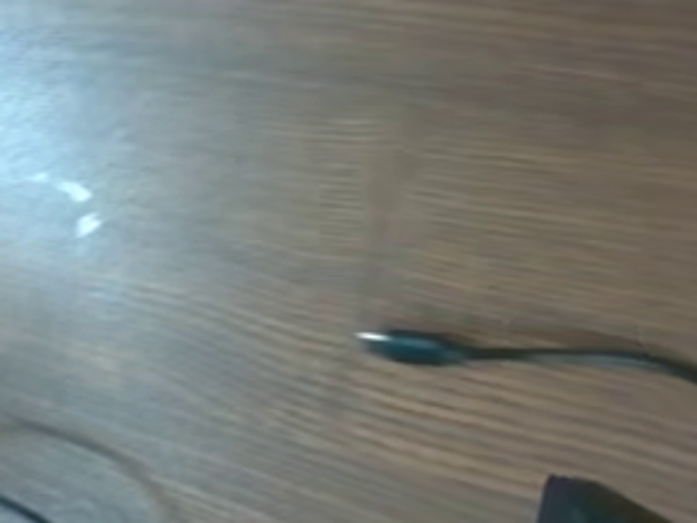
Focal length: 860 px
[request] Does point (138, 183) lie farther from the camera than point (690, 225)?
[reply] yes
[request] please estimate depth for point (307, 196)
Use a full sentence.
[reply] Along the camera's viewing axis, point (307, 196) is 26.3 centimeters out.
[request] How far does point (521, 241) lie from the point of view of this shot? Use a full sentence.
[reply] The depth at point (521, 241) is 24.9 centimeters.
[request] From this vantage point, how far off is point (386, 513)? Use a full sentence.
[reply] In camera coordinates, point (386, 513) has a depth of 25.8 centimeters.
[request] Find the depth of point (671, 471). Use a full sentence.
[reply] The estimated depth of point (671, 471) from the camera is 24.1 centimeters.
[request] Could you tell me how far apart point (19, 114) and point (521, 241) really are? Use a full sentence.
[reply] The distance separating point (19, 114) and point (521, 241) is roughly 17.3 centimeters.
